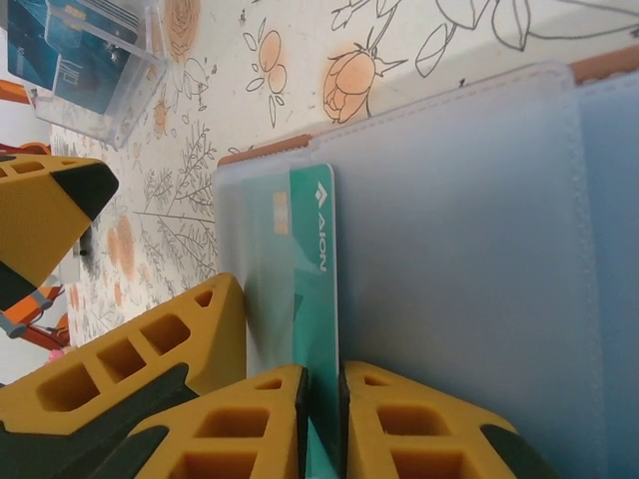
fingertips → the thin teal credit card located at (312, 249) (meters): 0.032
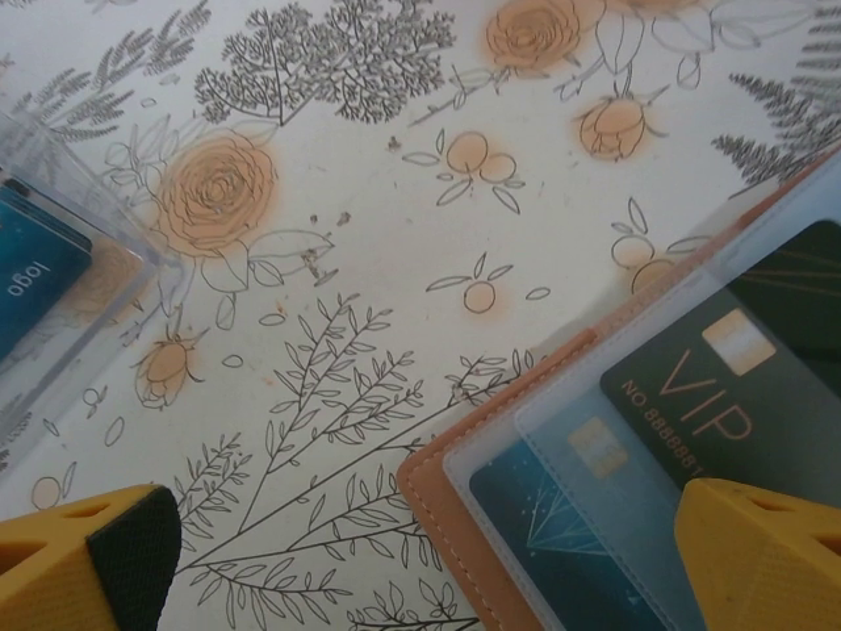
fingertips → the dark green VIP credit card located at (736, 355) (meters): 0.069
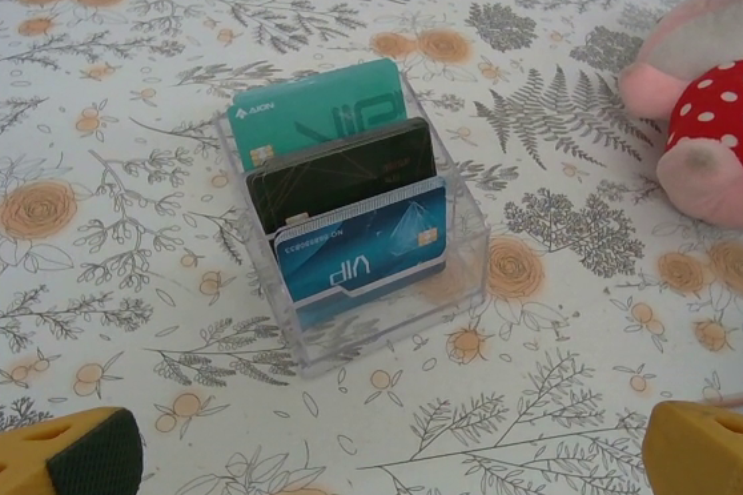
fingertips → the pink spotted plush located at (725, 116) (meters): 0.304
